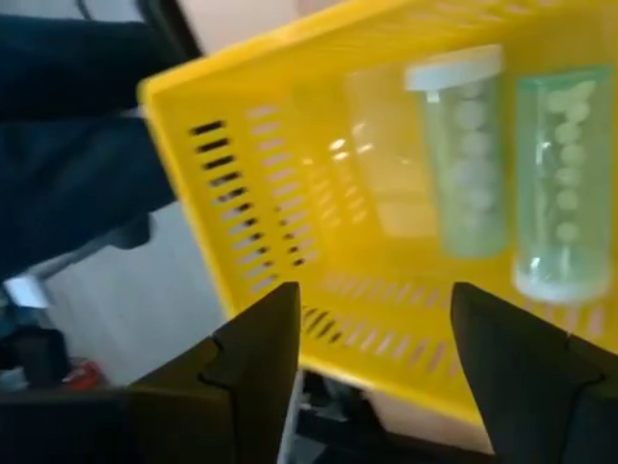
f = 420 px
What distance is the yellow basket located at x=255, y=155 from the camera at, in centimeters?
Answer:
around 18 cm
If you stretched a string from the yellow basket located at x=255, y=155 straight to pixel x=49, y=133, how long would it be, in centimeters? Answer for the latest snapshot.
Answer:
around 56 cm
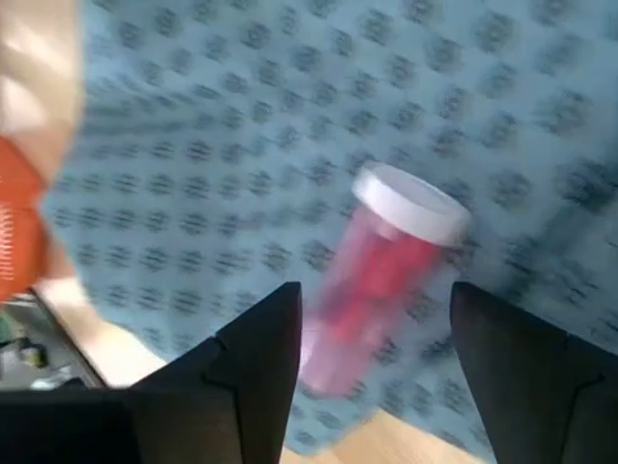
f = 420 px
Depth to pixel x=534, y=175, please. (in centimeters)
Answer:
around 9 cm
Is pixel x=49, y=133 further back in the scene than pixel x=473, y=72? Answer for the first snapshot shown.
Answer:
yes
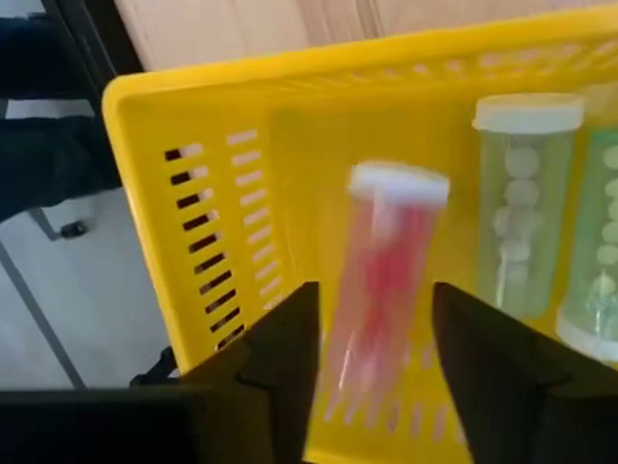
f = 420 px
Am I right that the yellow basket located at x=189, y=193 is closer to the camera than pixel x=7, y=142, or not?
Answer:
yes
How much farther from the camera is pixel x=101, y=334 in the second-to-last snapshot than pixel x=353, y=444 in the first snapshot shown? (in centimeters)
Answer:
16 cm
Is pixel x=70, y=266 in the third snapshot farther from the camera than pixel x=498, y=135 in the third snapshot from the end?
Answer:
yes
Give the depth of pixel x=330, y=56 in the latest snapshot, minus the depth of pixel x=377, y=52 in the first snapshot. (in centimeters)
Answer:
-5 cm
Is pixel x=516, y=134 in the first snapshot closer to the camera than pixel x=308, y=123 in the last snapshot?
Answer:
yes
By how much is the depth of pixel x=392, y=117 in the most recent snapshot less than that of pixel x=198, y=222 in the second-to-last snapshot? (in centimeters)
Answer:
3 cm
